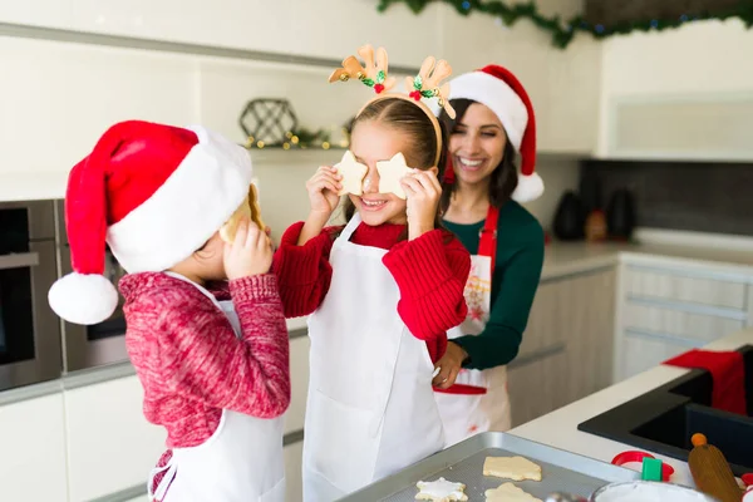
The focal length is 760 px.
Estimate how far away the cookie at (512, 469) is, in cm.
101.1
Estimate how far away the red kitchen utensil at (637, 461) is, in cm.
109.2
